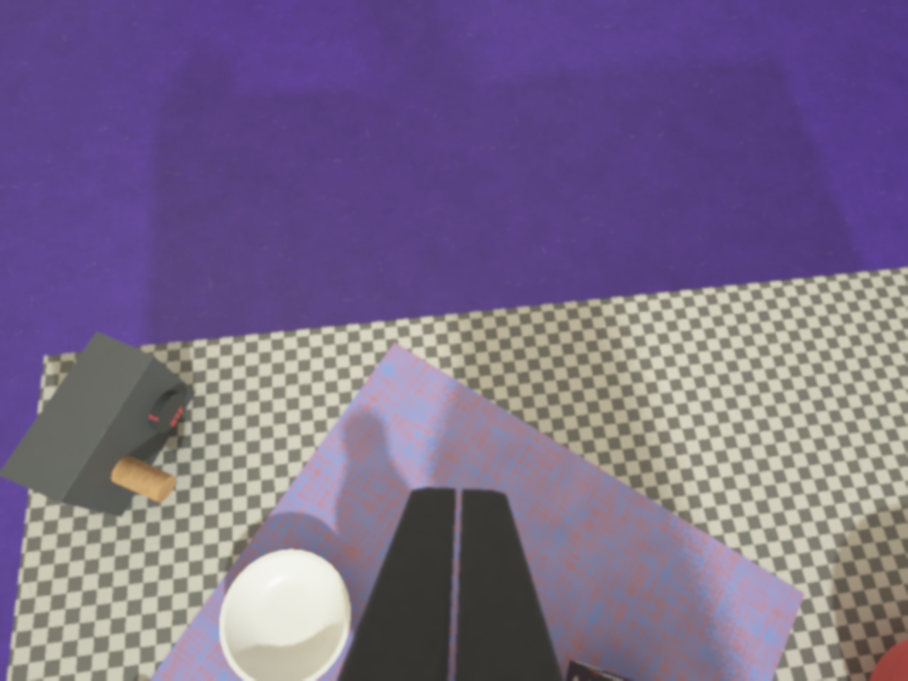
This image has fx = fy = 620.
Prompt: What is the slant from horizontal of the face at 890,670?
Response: About 80°.

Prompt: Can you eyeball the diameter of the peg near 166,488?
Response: About 0.019 meters.

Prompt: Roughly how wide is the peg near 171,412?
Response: About 0.031 meters.

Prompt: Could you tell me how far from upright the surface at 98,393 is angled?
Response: About 90°.

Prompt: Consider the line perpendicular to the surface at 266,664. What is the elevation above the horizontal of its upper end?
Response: About 43°.

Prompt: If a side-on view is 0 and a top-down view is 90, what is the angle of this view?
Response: About 68°.

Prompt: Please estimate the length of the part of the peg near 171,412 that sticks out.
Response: About 0.006 meters.

